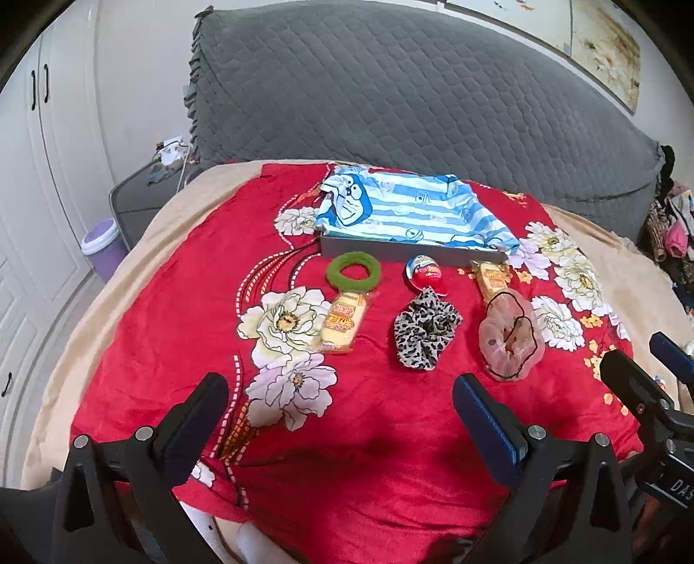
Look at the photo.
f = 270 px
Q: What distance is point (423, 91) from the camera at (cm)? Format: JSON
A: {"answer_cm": 58.8}
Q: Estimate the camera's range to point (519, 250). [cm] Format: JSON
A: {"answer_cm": 44.3}
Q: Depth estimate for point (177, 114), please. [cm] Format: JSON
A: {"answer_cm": 84.7}
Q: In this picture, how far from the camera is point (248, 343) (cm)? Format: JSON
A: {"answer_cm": 28.7}
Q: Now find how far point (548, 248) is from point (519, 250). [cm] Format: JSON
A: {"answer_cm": 9.5}
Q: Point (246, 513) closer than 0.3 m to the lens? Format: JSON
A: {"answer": true}
